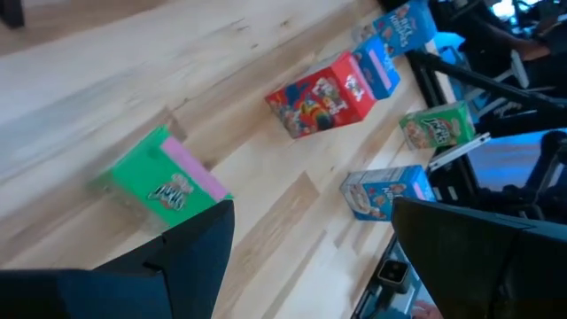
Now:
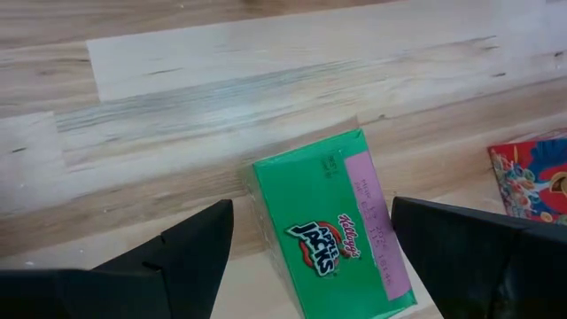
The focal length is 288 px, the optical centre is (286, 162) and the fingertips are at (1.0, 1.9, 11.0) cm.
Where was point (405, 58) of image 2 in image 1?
[187, 50]
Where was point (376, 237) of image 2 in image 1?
[197, 177]
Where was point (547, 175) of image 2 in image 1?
[297, 105]
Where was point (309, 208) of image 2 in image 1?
[153, 179]
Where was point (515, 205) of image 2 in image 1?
[292, 129]
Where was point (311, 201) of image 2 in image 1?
[152, 176]
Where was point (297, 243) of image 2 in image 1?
[158, 201]
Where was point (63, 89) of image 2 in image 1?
out of view
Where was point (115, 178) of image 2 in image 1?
out of view
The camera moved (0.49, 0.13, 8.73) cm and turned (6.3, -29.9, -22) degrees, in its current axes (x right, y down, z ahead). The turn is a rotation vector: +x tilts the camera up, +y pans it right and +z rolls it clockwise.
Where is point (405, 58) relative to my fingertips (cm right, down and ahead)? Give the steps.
Same point in image 1: (187, 50)
Lens distortion: small
With the camera's turn undone = (187, 50) rotated by (-6.3, 29.9, 22) degrees = (380, 86)
Parallax in y = 86 − 58 = 28 px
Pixels from centre = 86 − 162 = -76 px
Depth = (focal length × move down − pixels from centre × move ahead) ÷ parallax = (288 × 0.13 − (-76) × 8.73) ÷ 28 = (37.44 − (-663.48)) ÷ 28 = 700.92 ÷ 28 = 25.0 cm
Right of the camera ≈ 10.4 cm
Down from the camera ≈ -9.2 cm
From the fingertips = (right, down, depth) − fingertips = (10.4, -9.2, 25.0) − (1.0, 1.9, 11.0) = (9.4, -11.1, 14.0) cm
Between the fingers? no
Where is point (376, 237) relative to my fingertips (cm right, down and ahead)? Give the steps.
Same point in image 1: (197, 177)
Lens distortion: small
With the camera's turn undone = (197, 177) rotated by (-6.3, 29.9, 22) degrees = (342, 203)
Parallax in x = 342 − 376 = -34 px
Pixels from centre = 342 − 286 = 56 px
Depth = (focal length × move right − pixels from centre × move ahead) ÷ parallax = (288 × 0.49 − 56 × 8.73) ÷ (-34) = (141.12 − 488.88) ÷ (-34) = -347.76 ÷ (-34) = 10.2 cm
Right of the camera = (x − centre x) × depth ÷ focal length = (376 − 286) × 10.2 ÷ 288 = 3.2 cm
Down from the camera = (y − centre y) × depth ÷ focal length = (237 − 162) × 10.2 ÷ 288 = 2.7 cm
From the fingertips = (right, down, depth) − fingertips = (3.2, 2.7, 10.2) − (1.0, 1.9, 11.0) = (2.2, 0.8, -0.8) cm
Between the fingers? maybe
